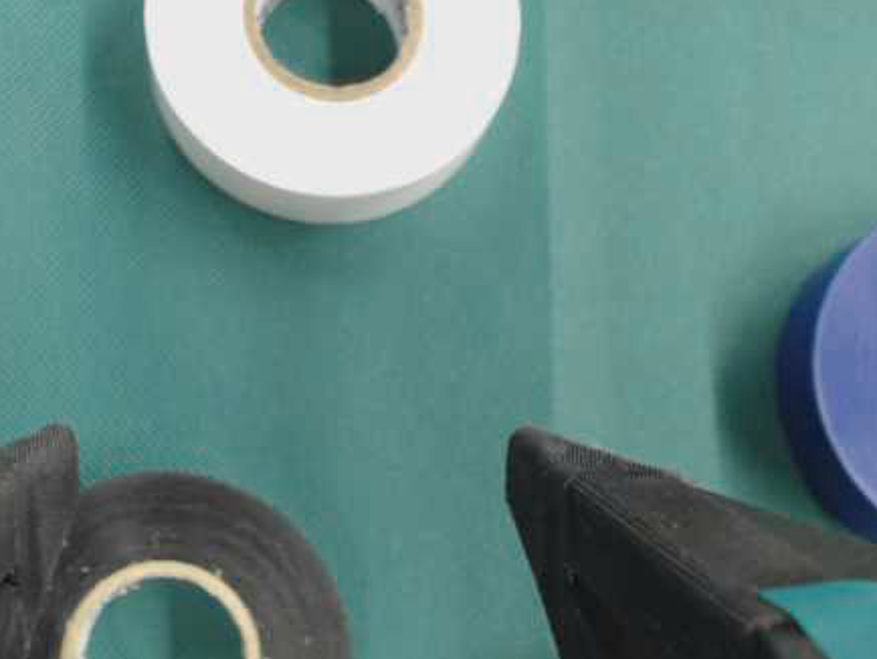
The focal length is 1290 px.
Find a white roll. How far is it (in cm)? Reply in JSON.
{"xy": [294, 146], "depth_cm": 25.4}
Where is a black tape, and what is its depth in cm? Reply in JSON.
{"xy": [203, 524], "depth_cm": 24.2}
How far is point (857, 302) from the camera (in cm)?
25.5
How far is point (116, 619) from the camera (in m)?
0.26
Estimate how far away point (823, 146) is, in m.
0.28
